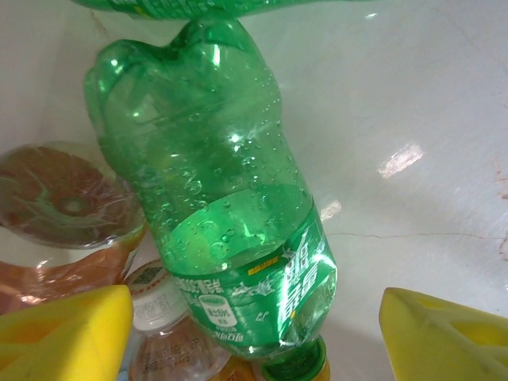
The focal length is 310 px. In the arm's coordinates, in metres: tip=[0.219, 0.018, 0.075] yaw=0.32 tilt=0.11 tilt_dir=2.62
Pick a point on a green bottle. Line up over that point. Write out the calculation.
Green bottle: at (221, 207)
Spot straight below the gripper: (258, 290)
Gap right in the picture: about -0.012 m
Gap up in the picture: about 0.023 m
Picture right, in the arm's axes = (cos(yaw), sin(yaw)) = (cos(0.32), sin(0.32)) = (0.949, 0.315)
Picture up, in the arm's axes = (-sin(yaw), cos(yaw)) = (-0.315, 0.949)
Move = gap right * picture right + gap up * picture up = -0.012 * (0.949, 0.315) + 0.023 * (-0.315, 0.949) = (-0.019, 0.018) m
Target = tip + move = (0.219, 0.018) + (-0.019, 0.018) = (0.200, 0.036) m
Distance to move = sqrt((-0.019)^2 + 0.018^2) = 0.026 m
Lined up before moving (within 0.02 m)? 0.026 >= 0.02, so no
